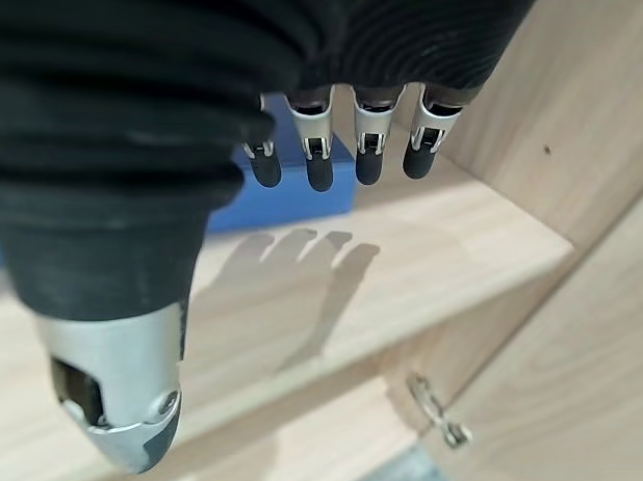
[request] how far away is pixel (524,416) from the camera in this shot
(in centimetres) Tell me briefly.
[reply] Depth: 30.5 cm.
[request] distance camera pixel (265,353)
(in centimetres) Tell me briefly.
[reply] It's about 14.2 cm away.
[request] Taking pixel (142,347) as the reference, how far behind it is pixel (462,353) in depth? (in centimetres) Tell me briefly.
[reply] 28.2 cm.
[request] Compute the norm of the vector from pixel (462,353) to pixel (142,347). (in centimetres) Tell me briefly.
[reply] Just about 34.8 cm.
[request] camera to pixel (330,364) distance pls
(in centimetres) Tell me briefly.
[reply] Estimated at 14.5 cm.
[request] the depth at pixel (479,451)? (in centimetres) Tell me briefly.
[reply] 36.7 cm, roughly.
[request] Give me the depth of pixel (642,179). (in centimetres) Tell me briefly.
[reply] 19.8 cm from the camera.
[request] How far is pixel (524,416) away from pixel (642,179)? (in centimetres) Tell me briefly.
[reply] About 22.5 cm apart.
